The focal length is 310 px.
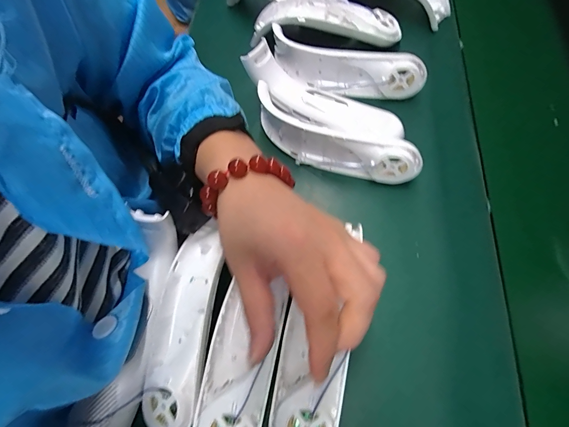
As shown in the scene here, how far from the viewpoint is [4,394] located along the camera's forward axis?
6.29 inches

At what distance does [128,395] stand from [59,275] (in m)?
0.118

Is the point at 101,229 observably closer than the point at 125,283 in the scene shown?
Yes

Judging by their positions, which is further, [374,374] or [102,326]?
[374,374]

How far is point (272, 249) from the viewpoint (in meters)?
0.184

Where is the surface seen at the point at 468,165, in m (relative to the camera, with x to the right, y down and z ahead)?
(0.197, -0.052, 0.337)

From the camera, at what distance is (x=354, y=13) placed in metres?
0.418

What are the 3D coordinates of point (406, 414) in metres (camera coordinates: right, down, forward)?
(0.109, 0.180, 0.280)

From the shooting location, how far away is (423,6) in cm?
42.1

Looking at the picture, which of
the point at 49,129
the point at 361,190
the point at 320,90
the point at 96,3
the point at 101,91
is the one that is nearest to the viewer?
the point at 49,129

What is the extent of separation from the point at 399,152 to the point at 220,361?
0.251 m

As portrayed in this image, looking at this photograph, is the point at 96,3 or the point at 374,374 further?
the point at 374,374

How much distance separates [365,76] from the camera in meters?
0.378

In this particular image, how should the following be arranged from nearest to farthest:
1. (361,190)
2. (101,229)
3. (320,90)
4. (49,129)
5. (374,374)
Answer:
(49,129) → (101,229) → (374,374) → (361,190) → (320,90)

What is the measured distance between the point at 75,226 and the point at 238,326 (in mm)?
147

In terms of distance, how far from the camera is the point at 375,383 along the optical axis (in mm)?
299

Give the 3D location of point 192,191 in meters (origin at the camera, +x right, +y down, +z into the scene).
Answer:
(-0.082, -0.020, 0.278)

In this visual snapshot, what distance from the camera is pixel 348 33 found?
0.413 metres

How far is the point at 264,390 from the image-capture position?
24.6 centimetres

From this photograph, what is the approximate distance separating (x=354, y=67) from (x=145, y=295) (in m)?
0.337

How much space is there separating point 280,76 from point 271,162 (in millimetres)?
200

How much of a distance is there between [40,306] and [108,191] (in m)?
0.087

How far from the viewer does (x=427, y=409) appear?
0.912ft
